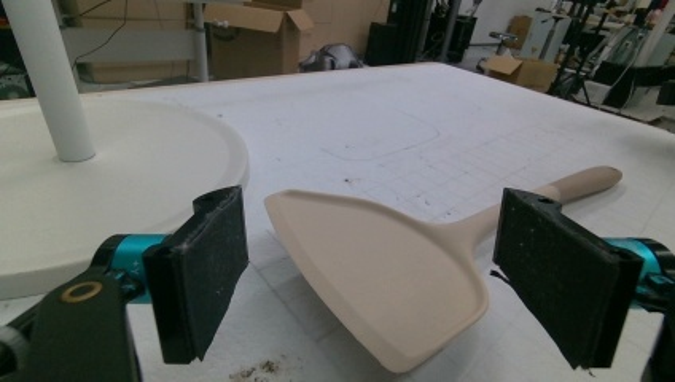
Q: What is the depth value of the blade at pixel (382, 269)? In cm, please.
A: It's roughly 15.3 centimetres from the lens.
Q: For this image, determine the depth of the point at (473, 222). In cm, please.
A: About 20.8 centimetres from the camera.
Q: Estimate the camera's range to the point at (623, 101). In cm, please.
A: Around 297.0 centimetres.
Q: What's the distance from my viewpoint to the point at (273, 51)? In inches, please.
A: 88.4 inches or so.
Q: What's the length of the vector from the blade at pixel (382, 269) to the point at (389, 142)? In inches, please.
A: Around 7.6 inches, point to point.
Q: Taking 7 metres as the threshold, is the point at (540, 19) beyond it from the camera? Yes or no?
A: no
